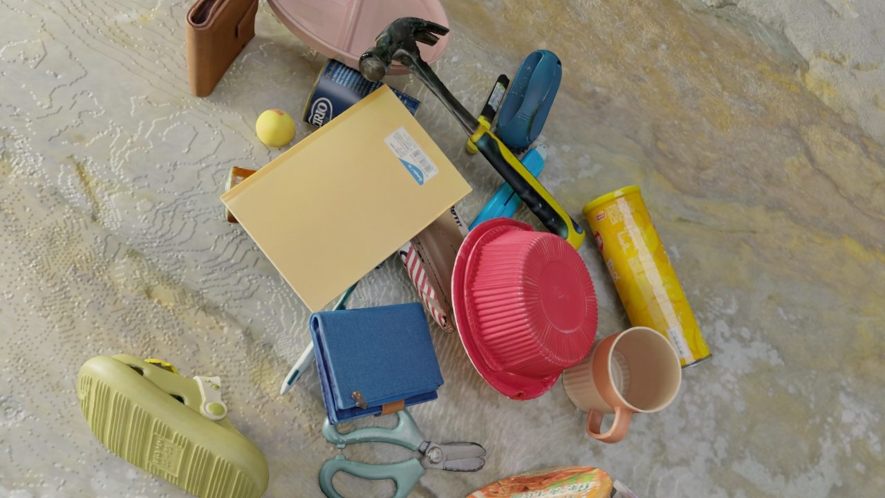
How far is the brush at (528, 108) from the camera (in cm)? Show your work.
Edge pixels: (551, 51), (508, 148)
True size parallel to the image plane ~ 12.7 cm
Size in the image = sqrt((551 - 508)**2 + (148 - 51)**2) = 106 px
Focal length ~ 630 px
Depth = focal length * true size / size in the image = 630 * 12.7 / 106 = 75.5 cm
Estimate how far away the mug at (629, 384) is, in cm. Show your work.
Edge pixels: (579, 409), (670, 342)
True size parallel to the image plane ~ 11.8 cm
Size in the image = sqrt((670 - 579)**2 + (409 - 342)**2) = 113 px
Depth = focal length * true size / size in the image = 630 * 11.8 / 113 = 65.8 cm
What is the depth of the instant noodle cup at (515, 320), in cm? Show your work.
Edge pixels: (521, 222), (521, 400)
True size parallel to the image plane ~ 18.2 cm
Size in the image = 400 - 222 = 178 px
Depth = focal length * true size / size in the image = 630 * 18.2 / 178 = 64.4 cm
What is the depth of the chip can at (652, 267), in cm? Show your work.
Edge pixels: (609, 192), (686, 367)
True size parallel to the image plane ~ 22.1 cm
Size in the image = sqrt((686 - 609)**2 + (367 - 192)**2) = 191 px
Depth = focal length * true size / size in the image = 630 * 22.1 / 191 = 72.9 cm
